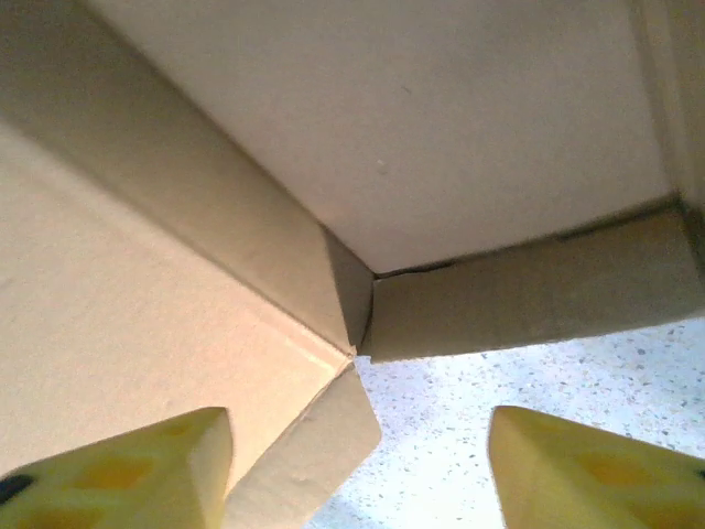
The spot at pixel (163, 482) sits 6.4 cm from the camera.
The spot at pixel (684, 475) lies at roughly 6.2 cm from the camera.
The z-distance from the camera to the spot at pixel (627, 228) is 18.6 cm.
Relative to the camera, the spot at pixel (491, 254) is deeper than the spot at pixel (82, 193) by 6.2 cm.
